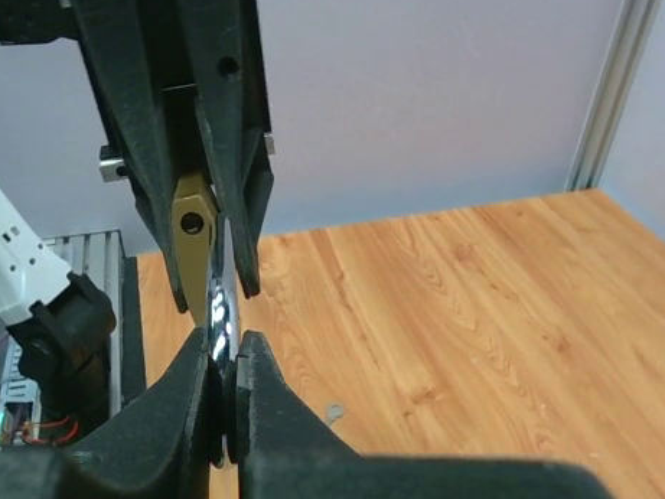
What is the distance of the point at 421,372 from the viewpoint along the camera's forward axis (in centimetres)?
68.2

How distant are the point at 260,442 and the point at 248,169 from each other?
0.583 ft

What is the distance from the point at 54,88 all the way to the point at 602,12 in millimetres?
723

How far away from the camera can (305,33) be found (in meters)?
0.78

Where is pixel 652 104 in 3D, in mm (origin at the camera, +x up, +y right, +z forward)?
(195, 428, 897)

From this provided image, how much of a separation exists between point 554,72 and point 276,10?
0.41 metres

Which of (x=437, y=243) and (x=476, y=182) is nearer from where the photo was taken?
(x=437, y=243)

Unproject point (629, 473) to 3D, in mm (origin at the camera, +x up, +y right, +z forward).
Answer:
(-206, 269, 596)

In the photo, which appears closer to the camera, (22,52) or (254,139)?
(254,139)

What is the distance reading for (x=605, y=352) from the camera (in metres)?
0.72

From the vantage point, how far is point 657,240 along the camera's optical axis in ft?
2.95

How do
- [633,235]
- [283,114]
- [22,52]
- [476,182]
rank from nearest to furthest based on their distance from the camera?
[22,52] < [283,114] < [633,235] < [476,182]

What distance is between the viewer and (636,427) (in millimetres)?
639

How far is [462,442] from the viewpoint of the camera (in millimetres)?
611

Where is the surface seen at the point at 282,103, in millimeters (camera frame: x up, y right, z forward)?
(193, -69, 819)

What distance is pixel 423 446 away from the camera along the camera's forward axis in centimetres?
60.6

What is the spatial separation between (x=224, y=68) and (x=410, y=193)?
2.481ft

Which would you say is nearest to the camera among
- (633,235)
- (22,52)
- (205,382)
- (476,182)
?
(205,382)

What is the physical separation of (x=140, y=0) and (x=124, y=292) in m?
0.61

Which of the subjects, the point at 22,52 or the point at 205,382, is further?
the point at 22,52

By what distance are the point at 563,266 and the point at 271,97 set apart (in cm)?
43.7

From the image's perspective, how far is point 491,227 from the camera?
0.91 metres

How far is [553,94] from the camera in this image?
933 mm
